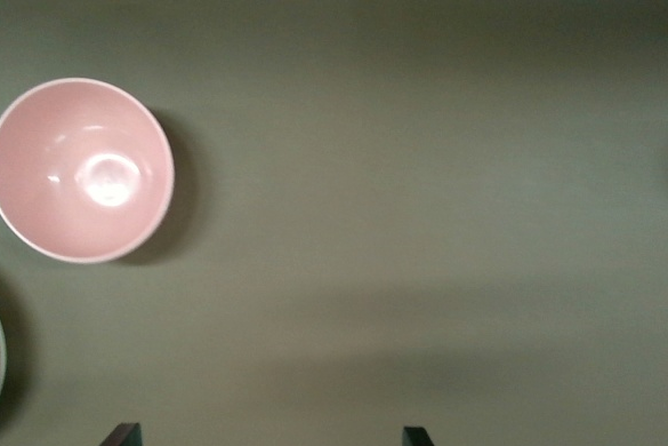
[INFO] EE vertical move in image to aim at the pink bowl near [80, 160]: up
[INFO] the pink bowl L-R distance from jaws: left: 18 cm
[INFO] approach-axis distance from the jaw tips to the pink bowl: 22 cm
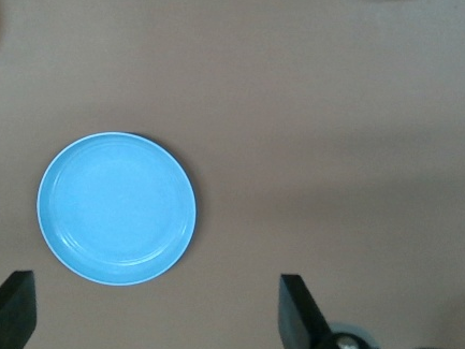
[INFO] the blue plate near [115, 195] L-R distance from jaws: left: 8 cm
[INFO] approach-axis distance from the jaw tips to the blue plate near [115, 195]: 37 cm
